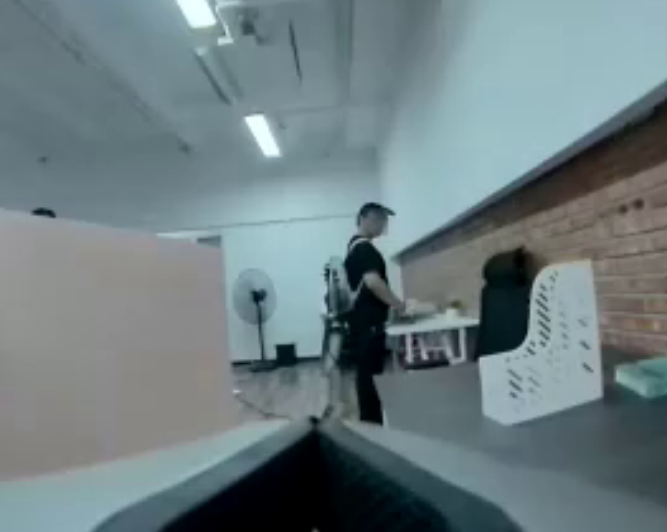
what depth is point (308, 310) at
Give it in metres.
5.78 metres

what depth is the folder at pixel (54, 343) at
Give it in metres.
0.21 metres

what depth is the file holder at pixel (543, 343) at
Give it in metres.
0.73 metres

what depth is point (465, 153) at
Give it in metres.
2.02 metres

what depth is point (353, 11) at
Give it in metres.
2.59 metres

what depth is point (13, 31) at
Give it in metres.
2.36 metres

